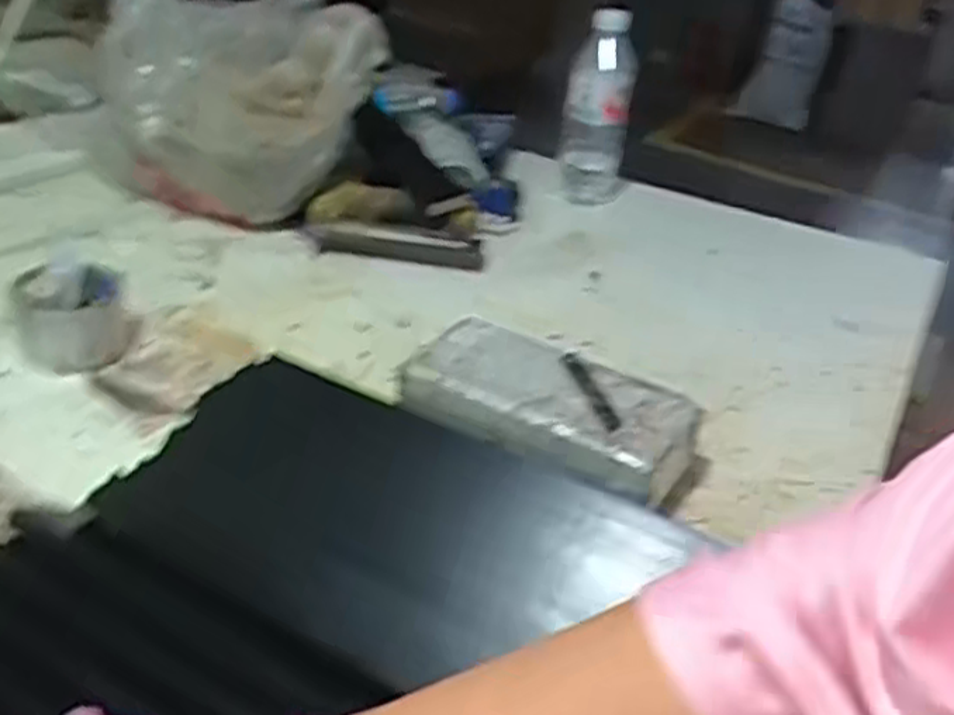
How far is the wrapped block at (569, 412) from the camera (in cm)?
67.4
